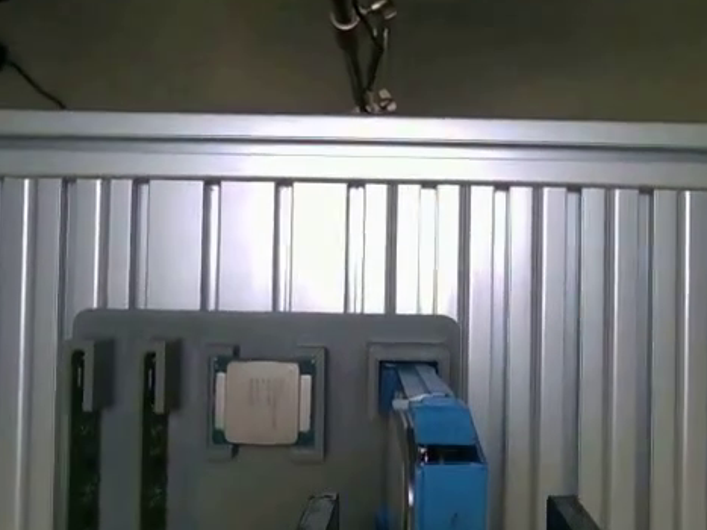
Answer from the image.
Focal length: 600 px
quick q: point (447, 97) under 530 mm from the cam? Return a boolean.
false

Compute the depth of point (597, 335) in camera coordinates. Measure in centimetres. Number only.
31.5

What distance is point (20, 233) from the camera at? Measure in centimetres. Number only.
33.6

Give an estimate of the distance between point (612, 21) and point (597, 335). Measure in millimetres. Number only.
1058

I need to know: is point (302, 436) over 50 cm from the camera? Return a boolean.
false

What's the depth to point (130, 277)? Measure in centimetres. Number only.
33.2

